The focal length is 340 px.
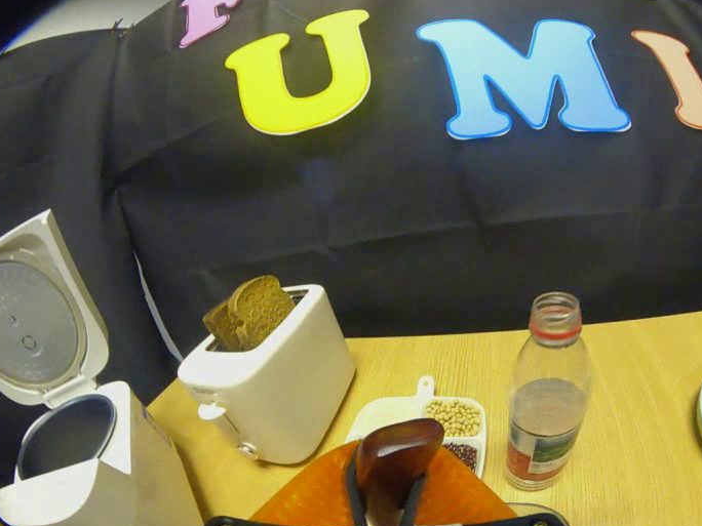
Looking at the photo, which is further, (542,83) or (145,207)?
(145,207)

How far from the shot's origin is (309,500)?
0.08 metres

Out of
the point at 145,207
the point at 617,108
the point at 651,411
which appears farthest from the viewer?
the point at 145,207

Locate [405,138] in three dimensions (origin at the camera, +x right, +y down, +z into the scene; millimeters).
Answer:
(91, -252, 549)

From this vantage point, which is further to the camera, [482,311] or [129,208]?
[129,208]

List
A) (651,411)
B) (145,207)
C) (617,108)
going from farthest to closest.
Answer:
(145,207) → (617,108) → (651,411)

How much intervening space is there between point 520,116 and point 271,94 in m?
0.48

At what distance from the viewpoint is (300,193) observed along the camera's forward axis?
0.64m

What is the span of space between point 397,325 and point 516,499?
0.47 metres

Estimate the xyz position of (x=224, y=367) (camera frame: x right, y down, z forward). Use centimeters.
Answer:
(-13.8, 12.2, 32.1)

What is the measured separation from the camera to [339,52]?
53.8 centimetres

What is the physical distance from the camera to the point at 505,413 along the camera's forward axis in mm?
330

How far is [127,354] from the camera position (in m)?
0.77

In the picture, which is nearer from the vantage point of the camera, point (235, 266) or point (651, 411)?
point (651, 411)

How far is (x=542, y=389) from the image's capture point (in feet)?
0.56

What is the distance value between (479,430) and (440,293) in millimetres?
334

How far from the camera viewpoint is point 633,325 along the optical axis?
38.8cm

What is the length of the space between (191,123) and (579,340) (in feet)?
2.70

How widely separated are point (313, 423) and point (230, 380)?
13.4cm

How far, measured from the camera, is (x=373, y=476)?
8.6cm

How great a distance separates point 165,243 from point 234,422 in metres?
0.59

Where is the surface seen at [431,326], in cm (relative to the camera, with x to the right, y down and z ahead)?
(15.9, 14.1, 63.3)

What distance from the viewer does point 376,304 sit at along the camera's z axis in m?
0.66
